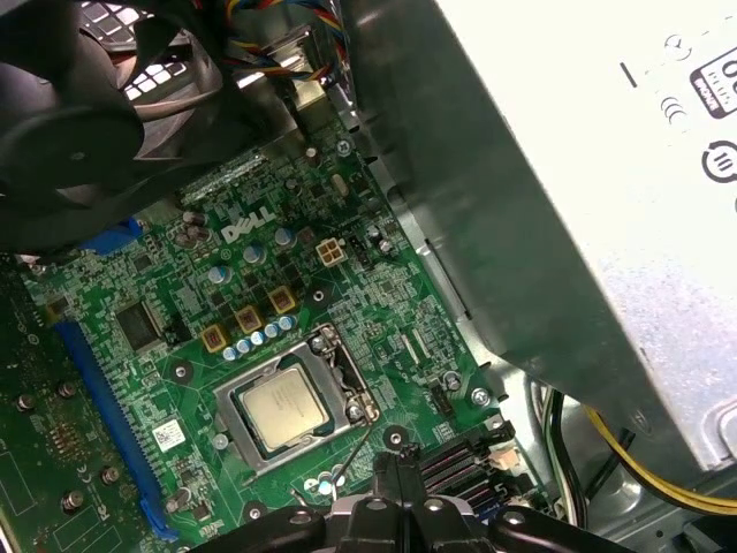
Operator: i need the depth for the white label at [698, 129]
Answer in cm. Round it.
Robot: Depth: 7 centimetres.
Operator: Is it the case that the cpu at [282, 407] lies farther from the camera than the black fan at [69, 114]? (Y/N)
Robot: Y.
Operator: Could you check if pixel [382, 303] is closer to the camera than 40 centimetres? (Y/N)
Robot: Y.
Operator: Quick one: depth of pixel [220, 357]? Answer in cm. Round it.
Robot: Depth: 22 centimetres.
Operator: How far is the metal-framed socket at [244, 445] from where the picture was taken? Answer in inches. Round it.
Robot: Approximately 8 inches.
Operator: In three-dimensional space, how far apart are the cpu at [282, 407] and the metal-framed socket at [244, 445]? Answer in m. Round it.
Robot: Just about 0.03 metres.
